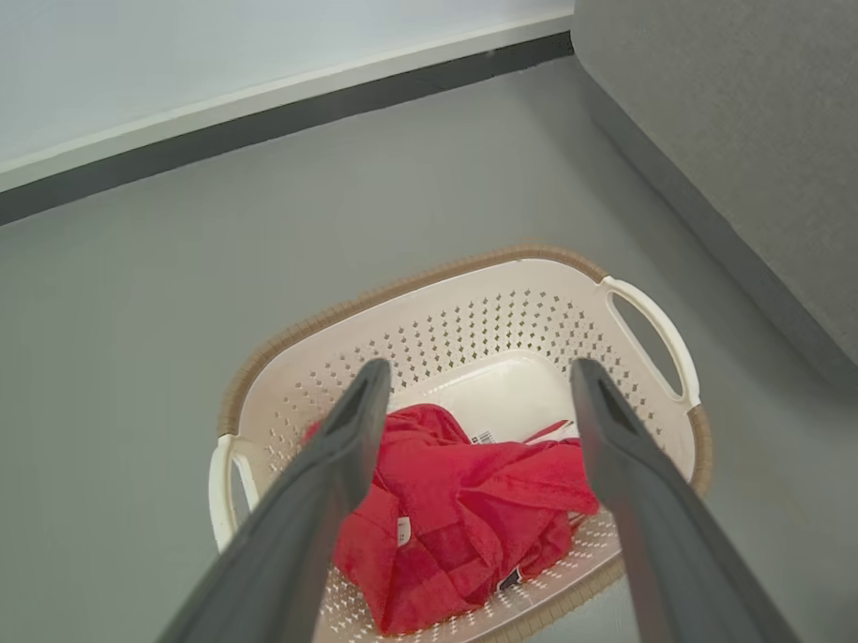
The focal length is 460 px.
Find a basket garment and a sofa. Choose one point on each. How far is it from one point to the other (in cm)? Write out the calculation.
Basket garment: pixel (459, 506), depth ≈ 34.7 cm
Sofa: pixel (814, 142), depth ≈ 33.8 cm
Difference across the image ≈ 39.0 cm
Depth difference = 34.7 - 33.8 = 0.9 cm
Straight-line distance = √(difference across the image² + depth difference²) = √(39.0² + 0.9²) = 39.0 cm
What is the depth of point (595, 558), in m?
0.303
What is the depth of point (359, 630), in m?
0.310
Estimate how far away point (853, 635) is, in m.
0.404
